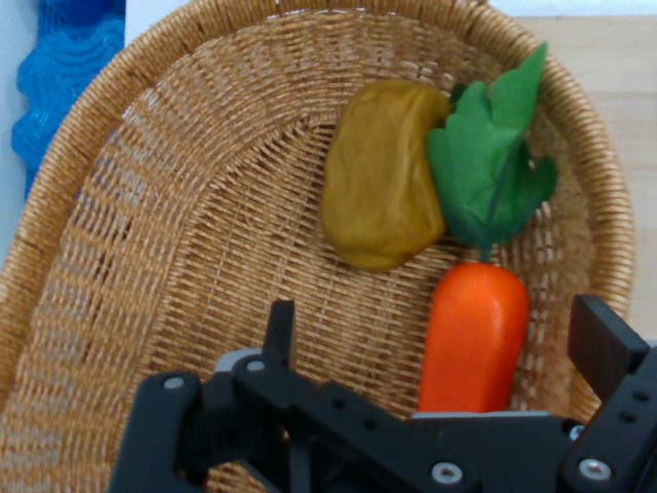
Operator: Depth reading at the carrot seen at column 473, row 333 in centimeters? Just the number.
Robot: 26.2
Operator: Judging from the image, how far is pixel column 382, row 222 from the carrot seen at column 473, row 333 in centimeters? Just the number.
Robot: 6.3
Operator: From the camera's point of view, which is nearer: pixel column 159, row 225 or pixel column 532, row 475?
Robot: pixel column 532, row 475
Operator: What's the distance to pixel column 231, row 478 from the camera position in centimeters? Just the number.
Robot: 31.3
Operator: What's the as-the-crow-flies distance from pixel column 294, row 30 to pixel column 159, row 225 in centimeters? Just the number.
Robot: 13.0
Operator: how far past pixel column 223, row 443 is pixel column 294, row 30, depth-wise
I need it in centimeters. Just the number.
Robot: 19.2
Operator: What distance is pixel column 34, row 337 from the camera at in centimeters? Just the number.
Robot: 31.0
